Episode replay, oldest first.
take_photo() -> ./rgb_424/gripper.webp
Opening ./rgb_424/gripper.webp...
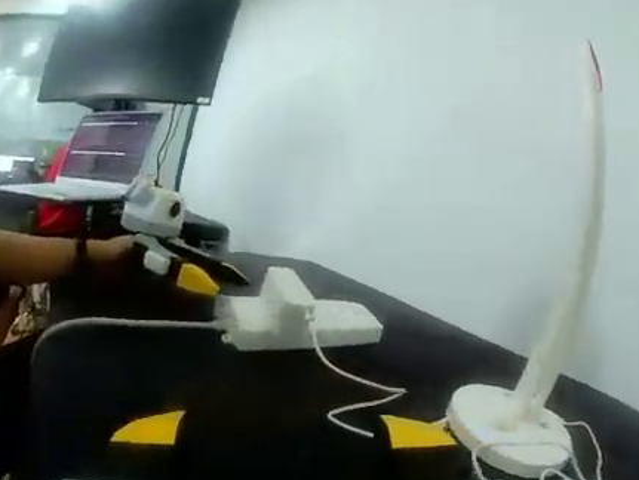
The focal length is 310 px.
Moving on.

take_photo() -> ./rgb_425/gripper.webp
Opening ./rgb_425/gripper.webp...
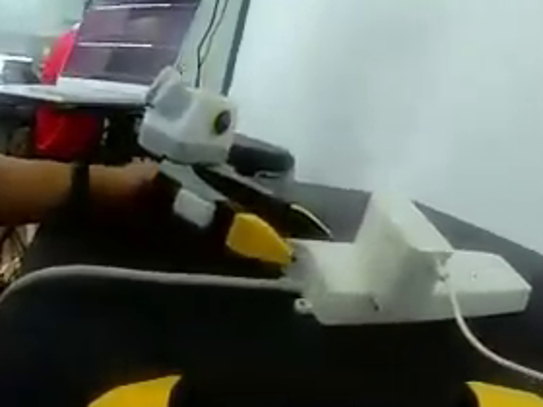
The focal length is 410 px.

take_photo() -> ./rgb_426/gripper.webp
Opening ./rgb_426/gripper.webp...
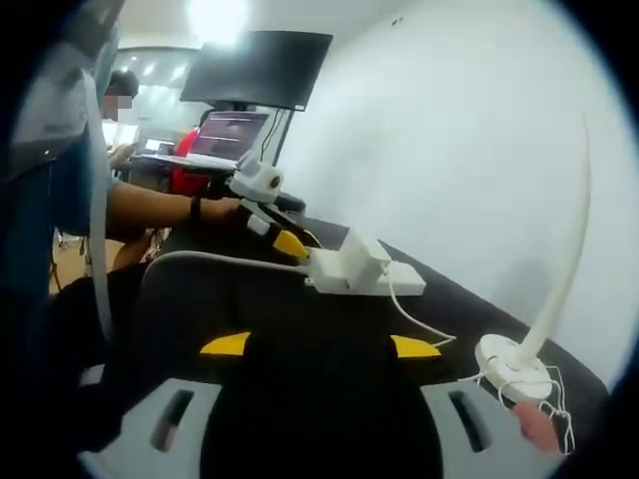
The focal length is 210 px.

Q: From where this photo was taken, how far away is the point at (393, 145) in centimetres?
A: roughly 83.3 centimeters
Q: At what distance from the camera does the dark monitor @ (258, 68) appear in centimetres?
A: roughly 56.9 centimeters
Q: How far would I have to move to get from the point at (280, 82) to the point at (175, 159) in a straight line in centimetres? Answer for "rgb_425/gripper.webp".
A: roughly 150.9 centimeters
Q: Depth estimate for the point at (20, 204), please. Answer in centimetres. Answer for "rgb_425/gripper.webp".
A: roughly 32.3 centimeters
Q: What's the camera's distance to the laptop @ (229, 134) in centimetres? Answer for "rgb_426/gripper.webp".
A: roughly 68.3 centimeters
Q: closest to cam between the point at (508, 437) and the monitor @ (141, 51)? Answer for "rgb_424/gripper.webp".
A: the point at (508, 437)
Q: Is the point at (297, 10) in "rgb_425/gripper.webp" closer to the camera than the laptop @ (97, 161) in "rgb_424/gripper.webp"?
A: no
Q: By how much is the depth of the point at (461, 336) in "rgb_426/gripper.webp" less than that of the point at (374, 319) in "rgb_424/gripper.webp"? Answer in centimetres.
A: 18.7 centimeters
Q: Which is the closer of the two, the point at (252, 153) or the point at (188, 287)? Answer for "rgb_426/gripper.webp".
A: the point at (188, 287)
